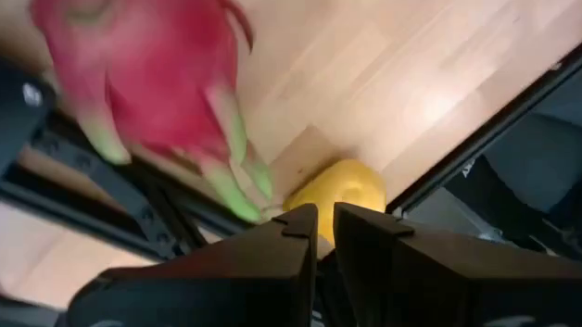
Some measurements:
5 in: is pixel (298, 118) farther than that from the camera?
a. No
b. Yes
b. Yes
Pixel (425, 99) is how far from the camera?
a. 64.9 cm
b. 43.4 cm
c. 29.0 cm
c. 29.0 cm
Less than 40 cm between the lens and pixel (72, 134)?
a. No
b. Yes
b. Yes
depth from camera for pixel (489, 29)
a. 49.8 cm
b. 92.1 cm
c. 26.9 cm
c. 26.9 cm
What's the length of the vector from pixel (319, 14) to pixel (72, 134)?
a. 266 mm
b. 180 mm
b. 180 mm
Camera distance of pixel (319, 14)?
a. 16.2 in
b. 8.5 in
b. 8.5 in
